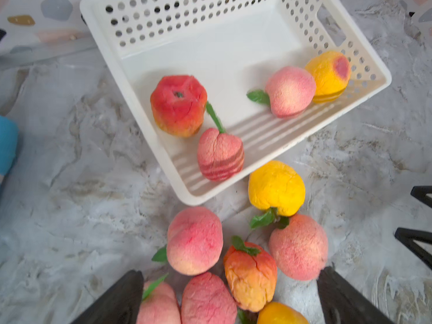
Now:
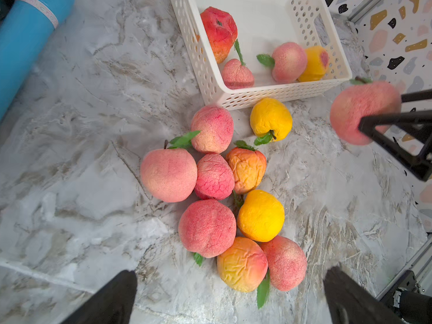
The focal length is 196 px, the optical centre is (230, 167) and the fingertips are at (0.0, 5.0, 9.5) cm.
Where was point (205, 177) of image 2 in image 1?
out of view
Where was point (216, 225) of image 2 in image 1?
out of view
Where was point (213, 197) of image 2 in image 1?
out of view
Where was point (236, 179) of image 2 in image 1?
[237, 303]
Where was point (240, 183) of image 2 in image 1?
[244, 306]
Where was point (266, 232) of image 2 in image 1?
out of view
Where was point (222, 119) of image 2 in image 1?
[197, 239]
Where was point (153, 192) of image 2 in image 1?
out of view
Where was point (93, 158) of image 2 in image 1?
[67, 315]
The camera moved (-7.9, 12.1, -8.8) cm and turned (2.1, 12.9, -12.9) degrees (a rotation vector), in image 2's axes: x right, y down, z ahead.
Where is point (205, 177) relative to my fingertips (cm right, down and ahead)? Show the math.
In image 1: out of view, so can't triangulate
Depth by eye ≈ 25.3 cm
Right of the camera = (x - centre x) * depth / focal length = (205 - 230) * 25.3 / 196 = -3.2 cm
Down from the camera = (y - centre y) * depth / focal length = (177 - 167) * 25.3 / 196 = 1.3 cm
Offset = (right, down, depth) - fingertips = (-3.2, 1.3, 25.3) - (0.0, 5.0, 9.5) = (-3.2, -3.7, 15.8) cm
Is that point where the fingertips would close? no
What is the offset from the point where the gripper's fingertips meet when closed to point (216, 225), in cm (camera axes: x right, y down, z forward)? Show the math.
In image 1: out of view, so can't triangulate
Depth by eye ≈ 23.7 cm
Right of the camera ≈ -1.7 cm
Down from the camera ≈ 6.5 cm
Offset = (right, down, depth) - fingertips = (-1.7, 6.5, 23.7) - (0.0, 5.0, 9.5) = (-1.7, 1.5, 14.2) cm
Is that point where the fingertips would close? no
